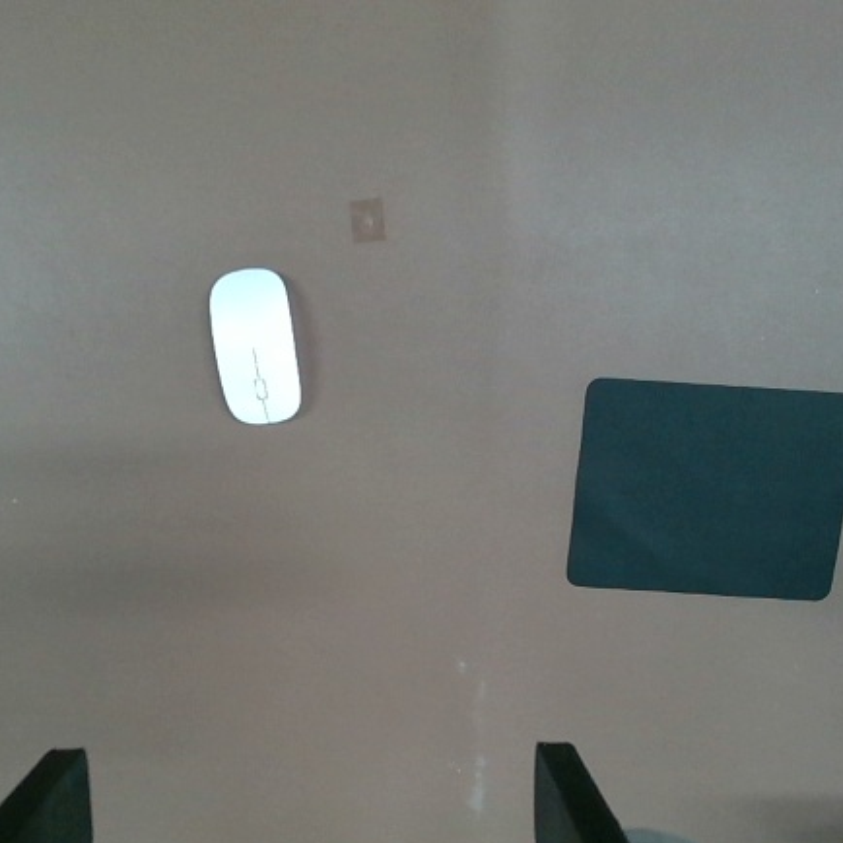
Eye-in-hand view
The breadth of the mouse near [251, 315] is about 5.8 centimeters.
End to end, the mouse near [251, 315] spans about 11.5 centimeters.
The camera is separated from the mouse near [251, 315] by 55.3 centimeters.
